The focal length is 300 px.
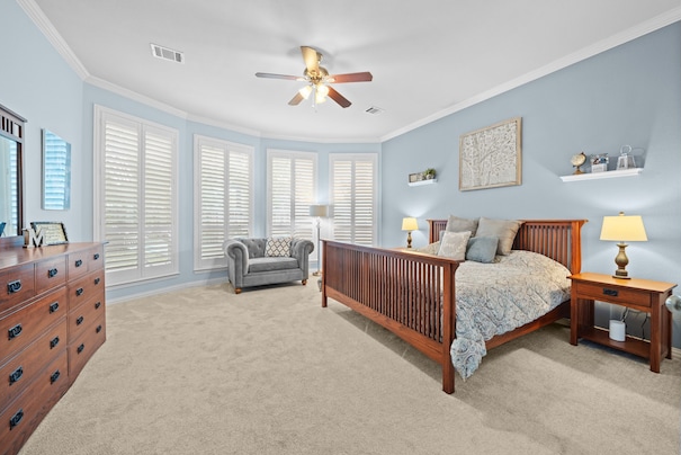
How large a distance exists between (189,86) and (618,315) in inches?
209

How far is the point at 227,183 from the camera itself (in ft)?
17.2

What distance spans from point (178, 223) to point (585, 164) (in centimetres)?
533

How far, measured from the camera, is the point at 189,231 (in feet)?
15.9

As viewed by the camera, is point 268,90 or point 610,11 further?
point 268,90

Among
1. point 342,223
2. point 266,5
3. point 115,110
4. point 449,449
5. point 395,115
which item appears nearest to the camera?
point 449,449

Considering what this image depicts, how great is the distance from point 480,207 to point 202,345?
3664 millimetres

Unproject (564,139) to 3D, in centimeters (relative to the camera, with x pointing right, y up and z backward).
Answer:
(241, 95, -310)

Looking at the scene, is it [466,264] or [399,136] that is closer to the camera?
[466,264]

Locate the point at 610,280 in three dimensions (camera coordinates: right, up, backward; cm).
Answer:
(226, -45, -242)

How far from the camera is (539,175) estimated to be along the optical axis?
3.33m

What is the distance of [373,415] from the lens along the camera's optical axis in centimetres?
172

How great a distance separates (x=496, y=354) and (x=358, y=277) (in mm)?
1420

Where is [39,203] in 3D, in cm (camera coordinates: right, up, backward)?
(-269, 22, -270)

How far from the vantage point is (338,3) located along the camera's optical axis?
90.3 inches

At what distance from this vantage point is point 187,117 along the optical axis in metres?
4.74

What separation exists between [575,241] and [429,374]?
210 centimetres

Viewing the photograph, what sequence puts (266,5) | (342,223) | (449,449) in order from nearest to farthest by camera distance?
(449,449) < (266,5) < (342,223)

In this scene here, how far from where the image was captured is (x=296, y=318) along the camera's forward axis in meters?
3.34

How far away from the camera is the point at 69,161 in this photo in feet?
10.4

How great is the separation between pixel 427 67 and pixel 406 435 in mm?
3369

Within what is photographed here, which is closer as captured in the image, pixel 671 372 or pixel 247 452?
pixel 247 452

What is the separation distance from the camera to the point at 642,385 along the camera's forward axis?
1.96 meters
